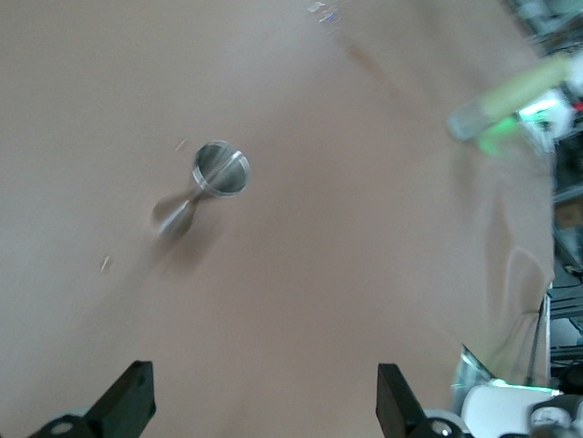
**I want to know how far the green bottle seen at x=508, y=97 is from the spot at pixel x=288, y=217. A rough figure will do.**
~22 inches

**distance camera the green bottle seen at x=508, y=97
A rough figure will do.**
~30 inches

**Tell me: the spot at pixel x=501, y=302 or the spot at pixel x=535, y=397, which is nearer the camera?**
the spot at pixel x=535, y=397

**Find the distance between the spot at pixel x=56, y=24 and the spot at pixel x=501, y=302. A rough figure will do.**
~32 inches

